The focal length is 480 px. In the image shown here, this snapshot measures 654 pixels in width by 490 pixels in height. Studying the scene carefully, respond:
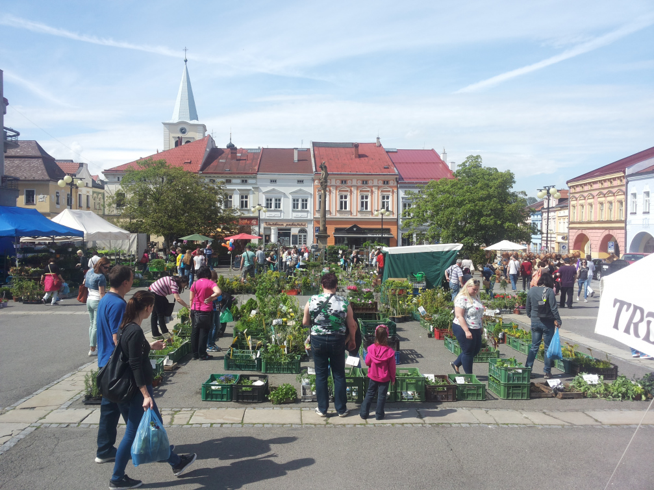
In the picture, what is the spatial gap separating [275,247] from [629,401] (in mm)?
24690

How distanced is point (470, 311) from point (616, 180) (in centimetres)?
4162

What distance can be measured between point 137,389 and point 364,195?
48264mm

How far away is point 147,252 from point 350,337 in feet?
80.8

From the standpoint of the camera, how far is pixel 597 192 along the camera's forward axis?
4419cm

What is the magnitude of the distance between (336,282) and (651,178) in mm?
40335

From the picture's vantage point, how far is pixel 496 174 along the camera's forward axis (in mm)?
37781

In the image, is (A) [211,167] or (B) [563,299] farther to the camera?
(A) [211,167]

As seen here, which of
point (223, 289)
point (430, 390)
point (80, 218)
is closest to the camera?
point (430, 390)

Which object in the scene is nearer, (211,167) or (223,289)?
(223,289)

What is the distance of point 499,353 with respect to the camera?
872cm

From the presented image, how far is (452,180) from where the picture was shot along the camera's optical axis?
3897cm

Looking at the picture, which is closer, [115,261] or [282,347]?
[282,347]

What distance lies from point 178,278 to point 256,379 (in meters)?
3.16

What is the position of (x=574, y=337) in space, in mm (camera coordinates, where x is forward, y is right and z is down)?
(11297, 5803, 2163)

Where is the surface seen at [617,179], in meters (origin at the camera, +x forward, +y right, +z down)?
(40.97, 24.69, -5.58)

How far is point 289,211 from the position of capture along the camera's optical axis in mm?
51094

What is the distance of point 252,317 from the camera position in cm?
983

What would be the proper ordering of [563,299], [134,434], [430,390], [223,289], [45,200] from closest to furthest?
1. [134,434]
2. [430,390]
3. [223,289]
4. [563,299]
5. [45,200]

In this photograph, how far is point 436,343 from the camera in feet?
33.4

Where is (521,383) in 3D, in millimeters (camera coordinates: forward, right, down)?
(6637, 2676, 1906)

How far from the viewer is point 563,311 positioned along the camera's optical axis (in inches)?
597

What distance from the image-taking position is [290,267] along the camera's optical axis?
2586cm
